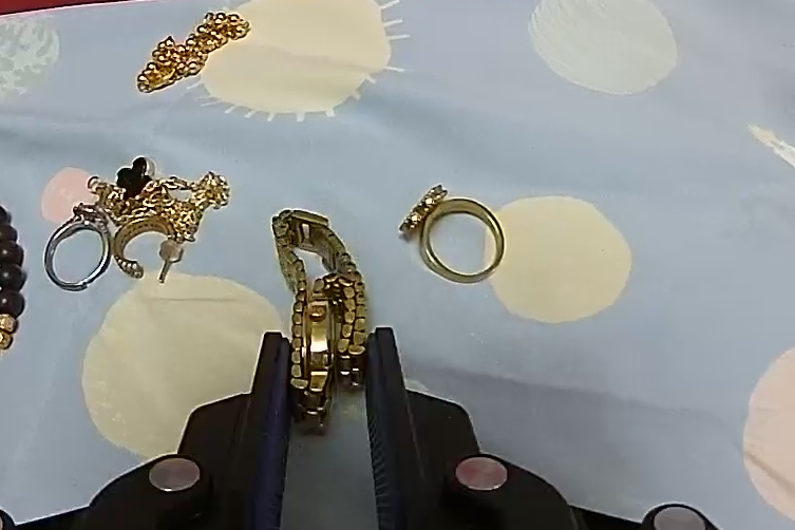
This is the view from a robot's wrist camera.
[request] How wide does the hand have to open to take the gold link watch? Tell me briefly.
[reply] Approximately 0.7 inches.
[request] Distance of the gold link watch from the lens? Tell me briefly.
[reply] Its depth is about 5.2 inches.
